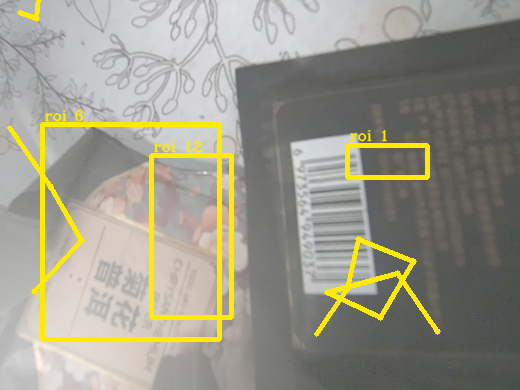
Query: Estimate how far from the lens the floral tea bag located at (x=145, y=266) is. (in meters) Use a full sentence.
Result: Along the camera's viewing axis, the floral tea bag located at (x=145, y=266) is 0.099 meters out.
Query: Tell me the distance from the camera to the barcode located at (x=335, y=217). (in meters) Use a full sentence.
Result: The camera sees the barcode located at (x=335, y=217) at a depth of 0.099 meters.
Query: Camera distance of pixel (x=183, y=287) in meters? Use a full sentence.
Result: Judging by eye, pixel (x=183, y=287) is 0.099 meters from the camera.
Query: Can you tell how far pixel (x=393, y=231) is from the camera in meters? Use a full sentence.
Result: The camera is separated from pixel (x=393, y=231) by 0.097 meters.
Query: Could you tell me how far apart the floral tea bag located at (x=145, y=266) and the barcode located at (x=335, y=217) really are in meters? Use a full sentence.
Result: In the real scene, the floral tea bag located at (x=145, y=266) and the barcode located at (x=335, y=217) are separated by 0.050 meters, point to point.
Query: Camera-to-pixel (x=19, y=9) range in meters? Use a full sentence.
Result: From the viewpoint of this photo, pixel (x=19, y=9) is 0.118 meters away.
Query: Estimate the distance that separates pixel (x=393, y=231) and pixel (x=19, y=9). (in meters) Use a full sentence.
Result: distance from pixel (x=393, y=231) to pixel (x=19, y=9) is roughly 0.138 meters
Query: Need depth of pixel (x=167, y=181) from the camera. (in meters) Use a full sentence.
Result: The range from the camera to pixel (x=167, y=181) is 0.103 meters.
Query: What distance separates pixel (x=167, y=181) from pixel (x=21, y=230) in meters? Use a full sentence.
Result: Pixel (x=167, y=181) and pixel (x=21, y=230) are 0.040 meters apart.
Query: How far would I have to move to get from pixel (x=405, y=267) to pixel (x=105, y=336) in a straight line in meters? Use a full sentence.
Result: The vector from pixel (x=405, y=267) to pixel (x=105, y=336) has a length of 0.076 meters.
